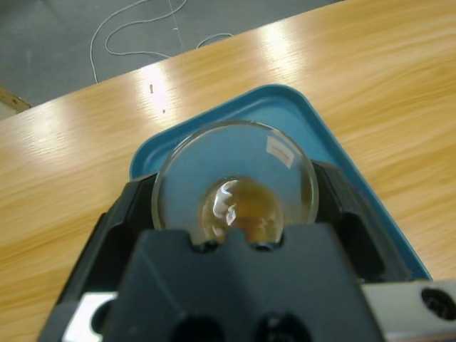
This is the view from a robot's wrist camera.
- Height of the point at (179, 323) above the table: 130 millimeters
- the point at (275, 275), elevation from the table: 122 millimeters
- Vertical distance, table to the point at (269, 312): 127 millimeters
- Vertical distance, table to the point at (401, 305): 118 millimeters
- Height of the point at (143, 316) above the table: 130 millimeters
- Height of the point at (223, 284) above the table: 124 millimeters
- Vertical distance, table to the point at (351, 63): 0 millimeters
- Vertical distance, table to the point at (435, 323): 120 millimeters
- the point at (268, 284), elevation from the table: 124 millimeters
